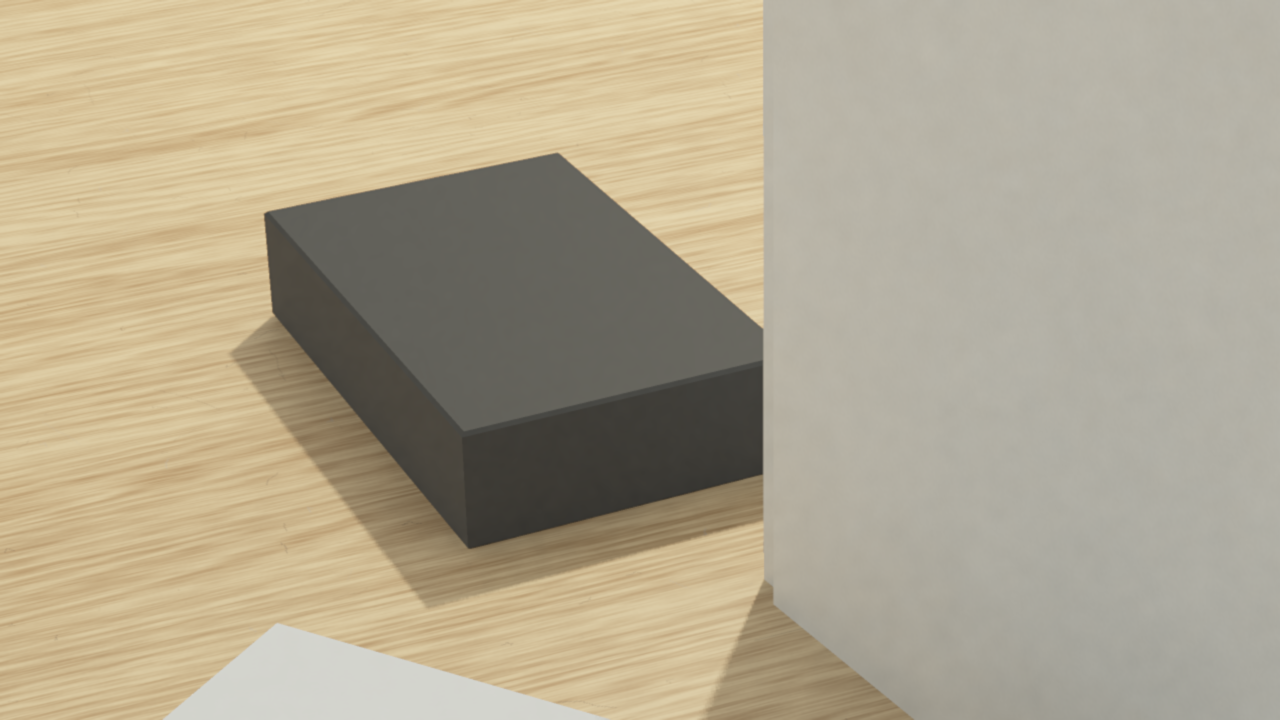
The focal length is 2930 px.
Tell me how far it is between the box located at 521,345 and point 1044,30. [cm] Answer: 19.2
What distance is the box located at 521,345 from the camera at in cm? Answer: 61.2
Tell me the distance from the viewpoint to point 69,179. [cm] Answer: 76.2
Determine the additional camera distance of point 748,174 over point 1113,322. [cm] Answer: 30.5
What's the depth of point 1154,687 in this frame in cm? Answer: 46.6
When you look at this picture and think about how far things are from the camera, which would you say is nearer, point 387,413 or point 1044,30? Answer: point 1044,30
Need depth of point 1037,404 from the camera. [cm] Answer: 47.4
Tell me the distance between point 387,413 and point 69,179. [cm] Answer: 18.0
